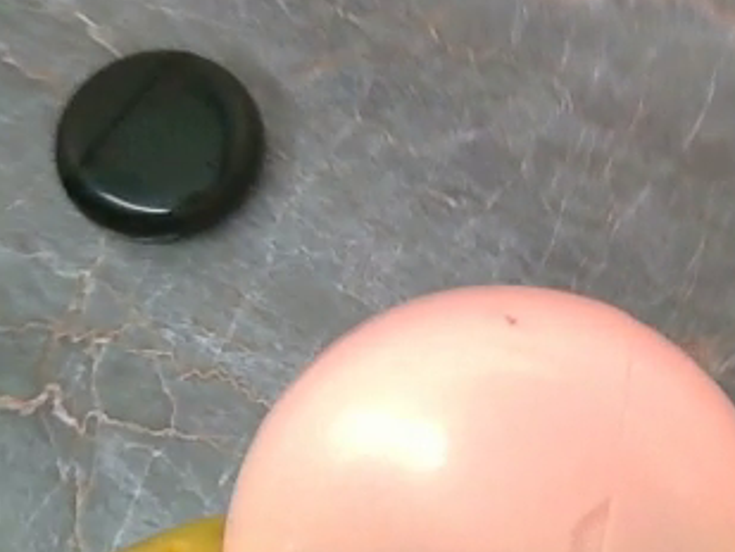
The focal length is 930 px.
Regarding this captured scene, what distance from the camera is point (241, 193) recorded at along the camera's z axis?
9.17 inches

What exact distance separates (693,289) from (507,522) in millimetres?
174

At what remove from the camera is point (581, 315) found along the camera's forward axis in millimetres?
81

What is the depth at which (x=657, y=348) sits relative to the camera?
0.262 feet

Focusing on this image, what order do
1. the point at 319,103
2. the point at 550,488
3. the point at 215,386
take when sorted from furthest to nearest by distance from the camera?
the point at 319,103 > the point at 215,386 > the point at 550,488

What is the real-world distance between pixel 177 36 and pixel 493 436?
0.691 feet

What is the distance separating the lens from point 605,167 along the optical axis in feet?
0.793

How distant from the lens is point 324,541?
0.252 ft

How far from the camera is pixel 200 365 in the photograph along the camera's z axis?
0.760 feet

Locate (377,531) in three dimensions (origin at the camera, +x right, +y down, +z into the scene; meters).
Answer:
(0.001, 0.020, 0.075)

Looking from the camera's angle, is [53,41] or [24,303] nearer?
[24,303]

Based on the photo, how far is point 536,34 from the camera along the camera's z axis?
0.255 meters

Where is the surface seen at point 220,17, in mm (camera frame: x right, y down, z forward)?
(-40, -71, 261)

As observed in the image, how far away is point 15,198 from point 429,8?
119 millimetres

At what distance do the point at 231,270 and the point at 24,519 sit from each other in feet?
0.234

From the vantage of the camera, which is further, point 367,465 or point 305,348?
point 305,348

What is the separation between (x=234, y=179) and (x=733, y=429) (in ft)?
0.550

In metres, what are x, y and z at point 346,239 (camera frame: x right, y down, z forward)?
(-0.005, -0.010, 0.240)

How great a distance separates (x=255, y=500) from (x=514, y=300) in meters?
0.028

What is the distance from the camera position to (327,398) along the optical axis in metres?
0.080

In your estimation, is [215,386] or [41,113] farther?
[41,113]

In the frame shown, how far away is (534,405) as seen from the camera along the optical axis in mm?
75

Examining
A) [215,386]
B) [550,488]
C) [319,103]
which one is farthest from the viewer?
[319,103]
